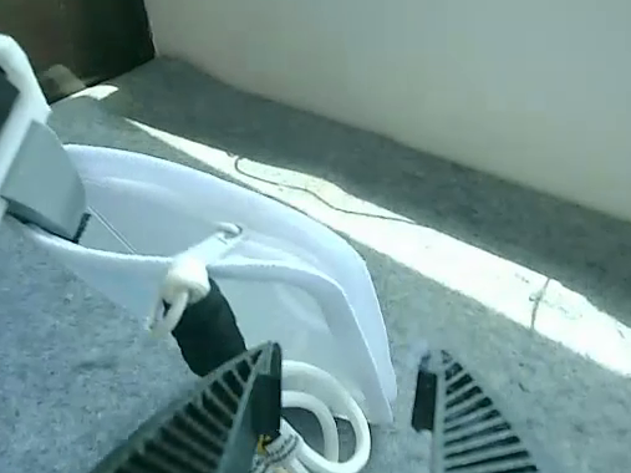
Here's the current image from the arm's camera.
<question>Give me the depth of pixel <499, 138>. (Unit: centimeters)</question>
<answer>Pixel <499, 138> sits about 51.4 centimeters away.</answer>
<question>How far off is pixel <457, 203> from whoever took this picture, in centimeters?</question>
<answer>Maybe 49.9 centimeters.</answer>
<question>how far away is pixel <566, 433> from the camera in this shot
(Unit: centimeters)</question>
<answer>It's about 32.4 centimeters away.</answer>
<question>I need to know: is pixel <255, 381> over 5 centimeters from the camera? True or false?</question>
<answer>true</answer>
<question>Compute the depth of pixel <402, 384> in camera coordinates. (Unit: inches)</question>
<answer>Its depth is about 14.0 inches.</answer>
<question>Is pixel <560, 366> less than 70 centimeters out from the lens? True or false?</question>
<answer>true</answer>
